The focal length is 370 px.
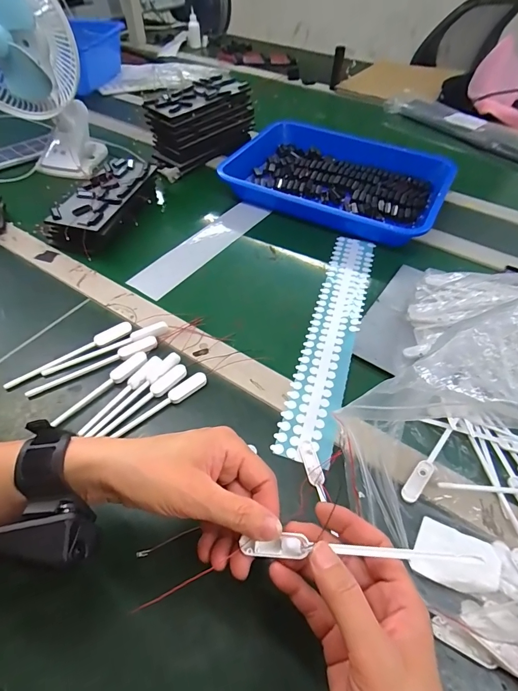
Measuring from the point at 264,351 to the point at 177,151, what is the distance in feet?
1.48

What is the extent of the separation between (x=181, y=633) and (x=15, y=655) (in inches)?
4.62

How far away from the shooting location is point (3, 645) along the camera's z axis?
10.59 inches

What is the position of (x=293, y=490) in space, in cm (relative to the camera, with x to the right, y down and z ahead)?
(3.2, 13.6, 34.8)

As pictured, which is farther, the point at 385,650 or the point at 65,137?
the point at 65,137

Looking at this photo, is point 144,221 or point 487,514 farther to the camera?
point 144,221

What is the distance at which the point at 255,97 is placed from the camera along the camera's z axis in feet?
3.21

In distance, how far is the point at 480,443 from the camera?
0.37 m

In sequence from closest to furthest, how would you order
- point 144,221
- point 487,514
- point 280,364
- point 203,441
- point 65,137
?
1. point 203,441
2. point 487,514
3. point 280,364
4. point 144,221
5. point 65,137

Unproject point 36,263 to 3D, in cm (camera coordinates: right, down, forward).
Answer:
(-32.1, -11.8, 53.7)

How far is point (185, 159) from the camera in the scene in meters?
0.69

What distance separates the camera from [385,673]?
7.17 inches

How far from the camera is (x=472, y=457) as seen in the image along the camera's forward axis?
36.7cm

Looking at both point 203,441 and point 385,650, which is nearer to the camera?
point 385,650

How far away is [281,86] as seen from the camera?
1.01 meters

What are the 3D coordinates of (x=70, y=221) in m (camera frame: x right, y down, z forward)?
(-0.260, -0.172, 0.513)

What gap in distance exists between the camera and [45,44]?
1.854 ft

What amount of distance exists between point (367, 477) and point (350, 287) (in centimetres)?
28.8

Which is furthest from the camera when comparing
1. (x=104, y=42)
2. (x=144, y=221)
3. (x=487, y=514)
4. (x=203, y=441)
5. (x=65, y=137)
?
(x=104, y=42)

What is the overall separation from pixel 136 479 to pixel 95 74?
3.595ft

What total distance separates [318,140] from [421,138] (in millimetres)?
284

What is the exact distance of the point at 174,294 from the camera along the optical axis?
1.685 ft

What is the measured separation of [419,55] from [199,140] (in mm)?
941
